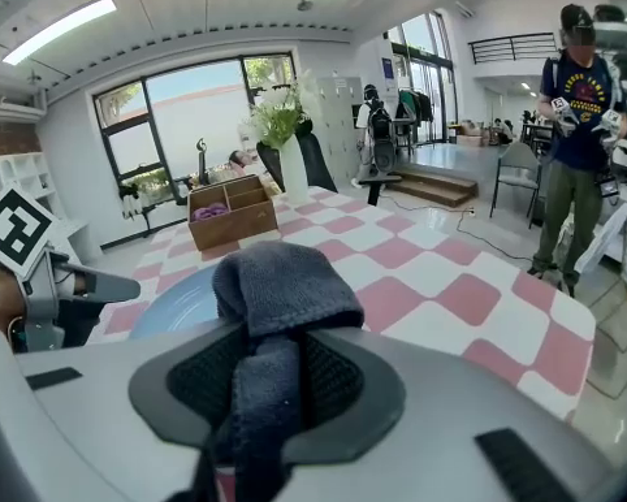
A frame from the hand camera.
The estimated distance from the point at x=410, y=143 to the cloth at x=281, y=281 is 4.8 meters.
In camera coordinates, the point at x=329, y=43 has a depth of 2.4 meters.
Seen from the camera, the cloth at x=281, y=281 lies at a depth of 0.1 meters.
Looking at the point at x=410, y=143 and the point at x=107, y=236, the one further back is the point at x=410, y=143.
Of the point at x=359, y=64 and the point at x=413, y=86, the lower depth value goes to the point at x=359, y=64.
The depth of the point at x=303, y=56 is 2.4 meters.
